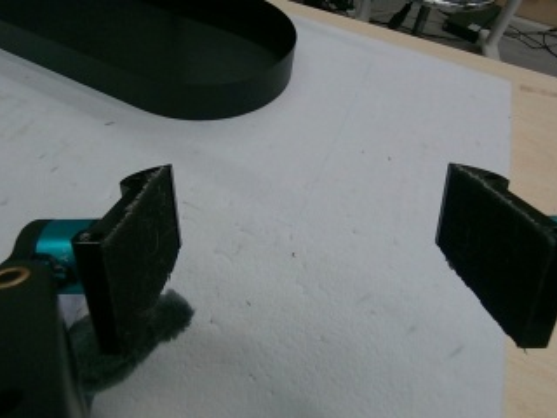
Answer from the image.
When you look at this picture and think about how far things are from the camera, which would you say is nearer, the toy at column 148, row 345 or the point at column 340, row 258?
toy at column 148, row 345

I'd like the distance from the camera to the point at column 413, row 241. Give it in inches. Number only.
8.6

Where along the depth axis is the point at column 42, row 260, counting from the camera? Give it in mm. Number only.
78

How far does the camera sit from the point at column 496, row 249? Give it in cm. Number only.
8.7

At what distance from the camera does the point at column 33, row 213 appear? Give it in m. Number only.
0.206

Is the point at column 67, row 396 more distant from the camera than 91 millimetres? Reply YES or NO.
NO

